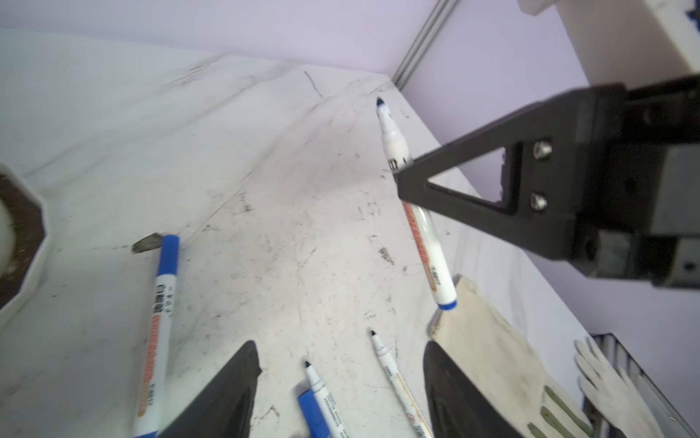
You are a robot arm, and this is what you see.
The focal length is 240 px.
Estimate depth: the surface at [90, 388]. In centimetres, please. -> Approx. 16.2 cm
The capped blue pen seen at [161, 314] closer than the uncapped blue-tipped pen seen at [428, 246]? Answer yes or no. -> No
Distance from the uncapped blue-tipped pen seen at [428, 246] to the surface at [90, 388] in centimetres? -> Approx. 23.5 cm
